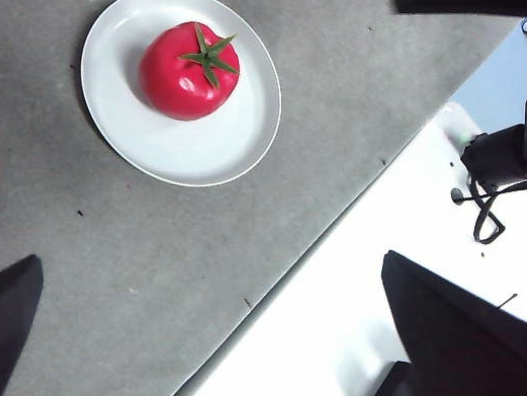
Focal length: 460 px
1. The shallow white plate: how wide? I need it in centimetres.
18.8
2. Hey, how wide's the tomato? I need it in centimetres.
7.8
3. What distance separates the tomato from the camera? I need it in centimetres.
36.4
